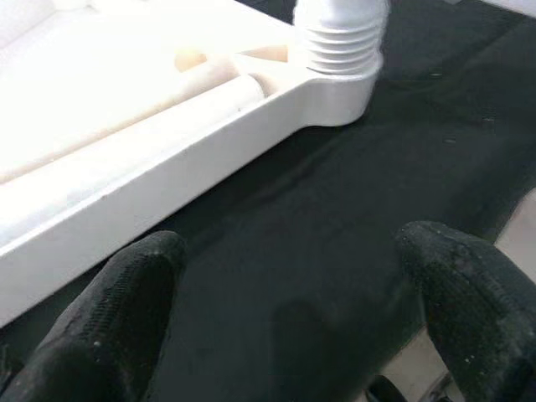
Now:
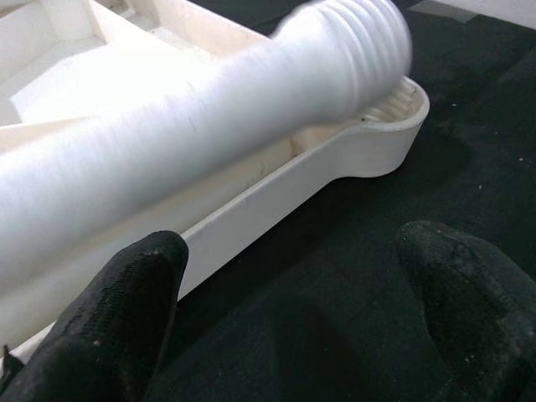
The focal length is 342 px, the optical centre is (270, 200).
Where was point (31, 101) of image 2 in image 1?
[30, 64]
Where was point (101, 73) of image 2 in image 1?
[96, 40]
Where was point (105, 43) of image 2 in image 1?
[99, 13]
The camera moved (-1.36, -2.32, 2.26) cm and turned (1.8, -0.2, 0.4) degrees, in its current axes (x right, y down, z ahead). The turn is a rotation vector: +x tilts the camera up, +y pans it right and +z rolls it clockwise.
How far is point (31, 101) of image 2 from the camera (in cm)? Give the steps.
In image 1: (30, 64)
Lens distortion: small
Corrected for the turn = (30, 64) rotated by (-1.8, 0.2, -0.4) degrees = (34, 78)
Shift in y = 78 - 101 = -23 px
Pixels from centre = 78 - 200 = -122 px
Depth = (focal length * move down - pixels from centre * move ahead) / shift = (342 * (-2.32) - (-122) * 2.26) / (-23) = (-793.44 - (-275.72)) / (-23) = -517.72 / (-23) = 22.5 cm
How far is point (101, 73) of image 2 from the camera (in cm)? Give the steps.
In image 1: (96, 40)
Lens distortion: small
Corrected for the turn = (96, 40) rotated by (-1.8, 0.2, -0.4) degrees = (99, 54)
Shift in y = 54 - 73 = -19 px
Pixels from centre = 54 - 200 = -146 px
Depth = (focal length * move down - pixels from centre * move ahead) / shift = (342 * (-2.32) - (-146) * 2.26) / (-19) = (-793.44 - (-329.96)) / (-19) = -463.48 / (-19) = 24.4 cm
